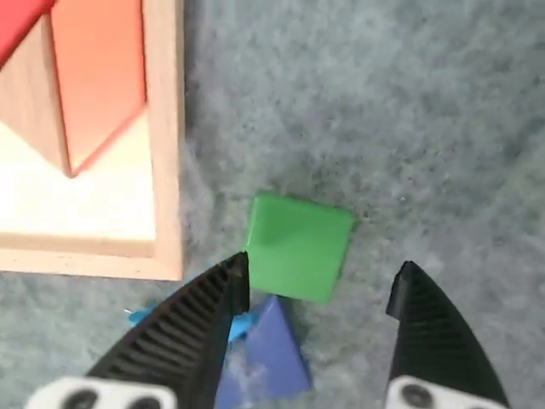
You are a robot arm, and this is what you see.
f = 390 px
[request] In terms of distance to the camera, which is greater: the green square at column 298, row 238 or the purple-blue triangle at column 267, row 371?
[reply] the purple-blue triangle
[request] Before I pick it up, is the green square at column 298, row 238 wider than 2 cm?
[reply] yes
